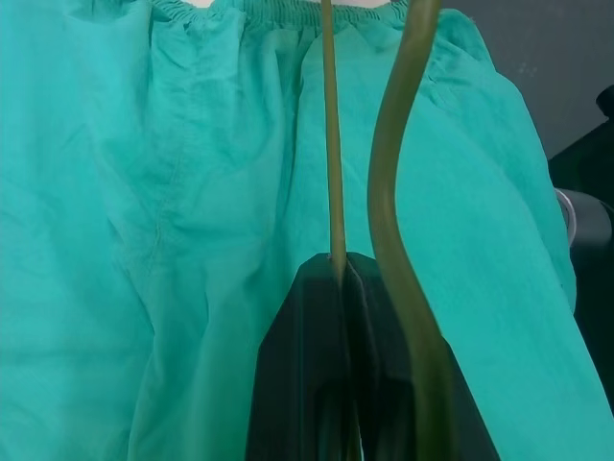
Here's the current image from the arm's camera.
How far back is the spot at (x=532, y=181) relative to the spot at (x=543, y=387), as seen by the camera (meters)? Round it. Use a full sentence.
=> In this image, the spot at (x=532, y=181) is behind the spot at (x=543, y=387) by roughly 0.05 m.
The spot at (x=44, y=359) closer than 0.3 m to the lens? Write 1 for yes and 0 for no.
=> 1
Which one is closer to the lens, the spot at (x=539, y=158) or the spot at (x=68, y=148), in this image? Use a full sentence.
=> Comparing how far the spot at (x=539, y=158) and the spot at (x=68, y=148) are from the camera, the nearer is the spot at (x=68, y=148).
